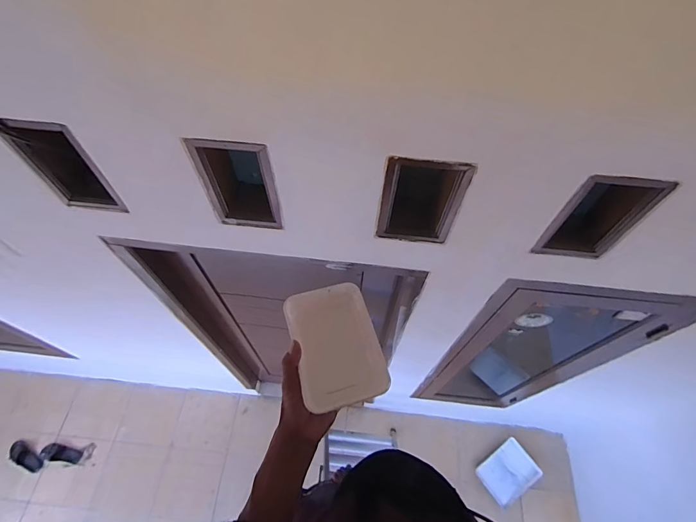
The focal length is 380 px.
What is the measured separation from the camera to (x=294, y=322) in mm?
556

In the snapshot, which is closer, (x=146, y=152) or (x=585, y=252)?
(x=585, y=252)

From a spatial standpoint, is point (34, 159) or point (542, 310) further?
point (542, 310)

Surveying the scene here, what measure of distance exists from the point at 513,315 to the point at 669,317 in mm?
405

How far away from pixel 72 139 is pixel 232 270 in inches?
29.79

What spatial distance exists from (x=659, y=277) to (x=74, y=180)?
1.392 meters

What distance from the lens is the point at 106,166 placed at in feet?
3.004

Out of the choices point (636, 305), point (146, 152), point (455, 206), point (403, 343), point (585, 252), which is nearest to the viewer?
point (455, 206)

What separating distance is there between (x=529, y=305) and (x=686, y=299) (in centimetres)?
36.2

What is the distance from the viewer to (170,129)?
0.949m

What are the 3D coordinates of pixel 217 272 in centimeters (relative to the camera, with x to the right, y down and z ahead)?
(-48.1, 4.2, 141.5)

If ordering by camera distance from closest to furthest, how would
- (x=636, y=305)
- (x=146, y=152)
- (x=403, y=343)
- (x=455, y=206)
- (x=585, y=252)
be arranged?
(x=455, y=206) → (x=585, y=252) → (x=146, y=152) → (x=636, y=305) → (x=403, y=343)

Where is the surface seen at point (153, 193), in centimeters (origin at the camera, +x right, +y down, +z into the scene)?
(-51.9, -18.0, 101.9)

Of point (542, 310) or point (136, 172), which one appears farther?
point (542, 310)

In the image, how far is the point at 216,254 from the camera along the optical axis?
1382 millimetres

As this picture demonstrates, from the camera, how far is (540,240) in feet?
2.713

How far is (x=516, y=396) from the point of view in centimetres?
210.3

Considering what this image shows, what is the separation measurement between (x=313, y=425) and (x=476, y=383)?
7.762ft

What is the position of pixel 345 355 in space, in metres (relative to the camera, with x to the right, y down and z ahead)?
(-0.004, 0.135, 0.546)

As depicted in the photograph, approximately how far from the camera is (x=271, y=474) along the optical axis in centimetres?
47.6

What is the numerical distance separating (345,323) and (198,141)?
1.436ft

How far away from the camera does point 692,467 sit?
1415 mm

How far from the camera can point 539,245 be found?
33.12 inches
